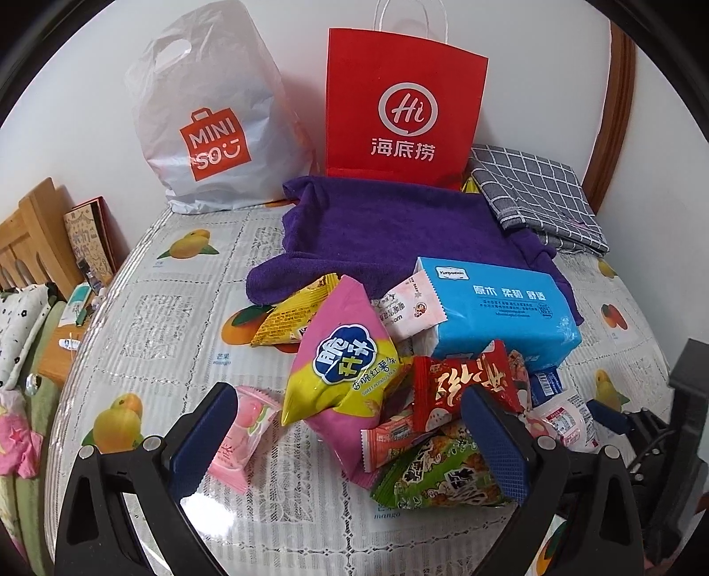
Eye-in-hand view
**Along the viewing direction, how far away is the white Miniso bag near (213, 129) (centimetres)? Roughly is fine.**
26 cm

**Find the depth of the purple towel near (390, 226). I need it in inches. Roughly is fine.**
14 in

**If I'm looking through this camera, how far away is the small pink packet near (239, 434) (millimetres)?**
147 mm

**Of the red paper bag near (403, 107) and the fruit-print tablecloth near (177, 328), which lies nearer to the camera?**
the fruit-print tablecloth

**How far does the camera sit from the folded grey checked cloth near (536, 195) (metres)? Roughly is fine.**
0.38 m

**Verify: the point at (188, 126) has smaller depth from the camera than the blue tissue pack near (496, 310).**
no

